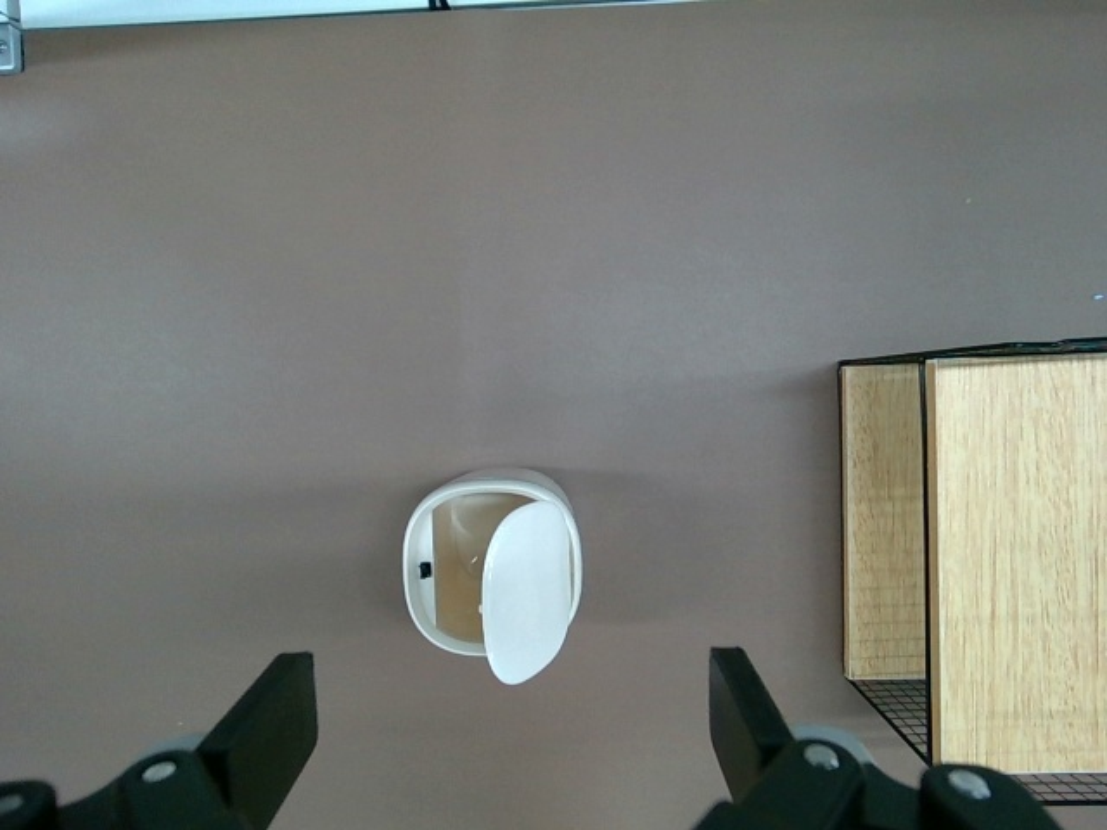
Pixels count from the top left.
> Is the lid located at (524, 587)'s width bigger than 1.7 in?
yes
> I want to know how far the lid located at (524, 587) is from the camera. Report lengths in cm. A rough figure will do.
49 cm
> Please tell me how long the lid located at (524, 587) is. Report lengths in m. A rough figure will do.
0.13 m
